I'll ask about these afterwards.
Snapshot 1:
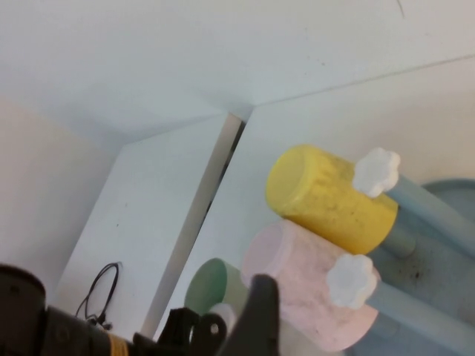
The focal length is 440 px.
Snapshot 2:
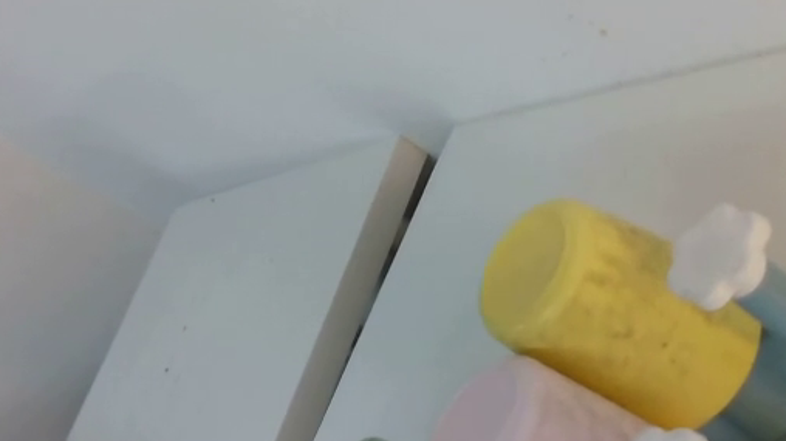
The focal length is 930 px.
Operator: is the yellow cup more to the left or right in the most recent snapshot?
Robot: right
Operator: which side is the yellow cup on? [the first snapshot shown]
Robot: right
